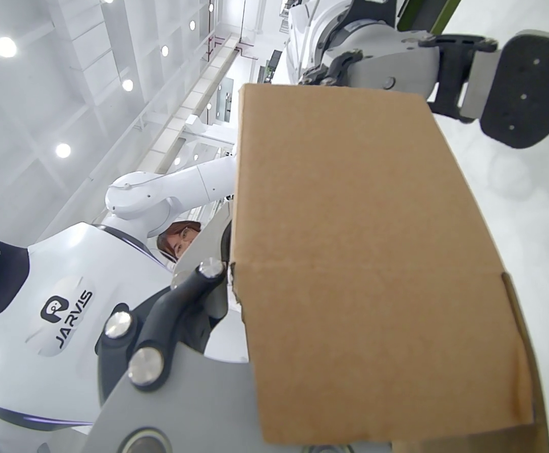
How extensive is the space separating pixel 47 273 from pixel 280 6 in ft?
22.431

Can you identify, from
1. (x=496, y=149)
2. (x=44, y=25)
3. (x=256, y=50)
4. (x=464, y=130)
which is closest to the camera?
(x=496, y=149)

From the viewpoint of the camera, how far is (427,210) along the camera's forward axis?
7.5 centimetres

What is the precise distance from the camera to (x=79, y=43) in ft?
10.441

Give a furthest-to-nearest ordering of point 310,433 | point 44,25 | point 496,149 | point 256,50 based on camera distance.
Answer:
point 256,50
point 44,25
point 496,149
point 310,433

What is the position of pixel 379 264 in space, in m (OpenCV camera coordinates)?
(0.027, 0.010, 0.066)

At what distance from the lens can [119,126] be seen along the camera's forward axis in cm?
442.0

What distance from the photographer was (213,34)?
18.435 ft

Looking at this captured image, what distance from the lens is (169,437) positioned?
51 millimetres

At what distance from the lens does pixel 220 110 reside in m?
5.801

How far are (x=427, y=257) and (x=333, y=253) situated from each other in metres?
0.026

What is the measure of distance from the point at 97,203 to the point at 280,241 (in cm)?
558.6

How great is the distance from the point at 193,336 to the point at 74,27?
538.5 cm

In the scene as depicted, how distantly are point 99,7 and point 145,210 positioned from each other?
5.336m

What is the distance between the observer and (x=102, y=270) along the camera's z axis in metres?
0.336

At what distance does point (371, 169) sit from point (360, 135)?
0.64 inches

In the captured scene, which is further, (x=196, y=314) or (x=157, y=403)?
(x=196, y=314)

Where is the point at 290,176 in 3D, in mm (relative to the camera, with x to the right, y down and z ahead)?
(5, -16, 76)

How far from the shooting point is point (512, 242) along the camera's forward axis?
23.4cm

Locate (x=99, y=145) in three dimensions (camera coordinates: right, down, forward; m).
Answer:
(-3.427, -1.579, 4.228)

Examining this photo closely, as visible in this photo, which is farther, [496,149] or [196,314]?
[496,149]

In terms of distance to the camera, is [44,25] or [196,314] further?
[44,25]

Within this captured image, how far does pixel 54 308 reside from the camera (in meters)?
0.287
